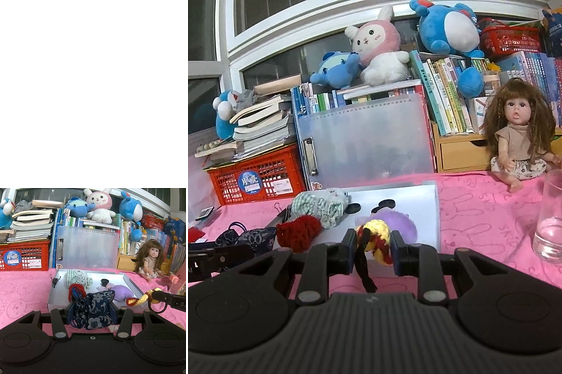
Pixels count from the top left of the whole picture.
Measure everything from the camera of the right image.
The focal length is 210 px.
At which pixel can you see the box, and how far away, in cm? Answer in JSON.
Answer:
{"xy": [421, 201], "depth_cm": 40.1}

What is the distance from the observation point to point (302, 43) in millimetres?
633

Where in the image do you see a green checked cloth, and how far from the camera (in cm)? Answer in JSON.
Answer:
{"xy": [317, 205], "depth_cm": 37.6}

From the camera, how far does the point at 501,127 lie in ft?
1.388

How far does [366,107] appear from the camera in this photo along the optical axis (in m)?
0.496

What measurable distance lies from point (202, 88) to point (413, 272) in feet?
3.081

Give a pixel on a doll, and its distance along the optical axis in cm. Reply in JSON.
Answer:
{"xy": [518, 135], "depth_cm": 39.1}

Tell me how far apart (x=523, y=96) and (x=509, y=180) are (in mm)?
190

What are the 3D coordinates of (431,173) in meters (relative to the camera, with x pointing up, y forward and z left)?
(0.033, 0.513, -0.138)

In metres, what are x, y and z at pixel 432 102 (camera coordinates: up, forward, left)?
(0.221, 0.517, -0.150)

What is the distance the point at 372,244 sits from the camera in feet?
0.413

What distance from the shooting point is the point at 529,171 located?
0.385 meters

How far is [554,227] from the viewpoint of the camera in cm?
20.2

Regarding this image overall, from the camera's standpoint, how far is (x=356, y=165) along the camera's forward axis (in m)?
0.537

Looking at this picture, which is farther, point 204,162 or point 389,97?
point 204,162

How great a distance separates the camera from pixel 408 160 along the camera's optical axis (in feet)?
1.700

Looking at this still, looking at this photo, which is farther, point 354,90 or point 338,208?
point 354,90

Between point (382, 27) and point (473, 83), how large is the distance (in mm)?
307

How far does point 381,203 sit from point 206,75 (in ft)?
2.726

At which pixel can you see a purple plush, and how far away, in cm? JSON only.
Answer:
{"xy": [403, 221], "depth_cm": 30.0}

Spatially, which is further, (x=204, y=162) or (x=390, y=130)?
(x=204, y=162)
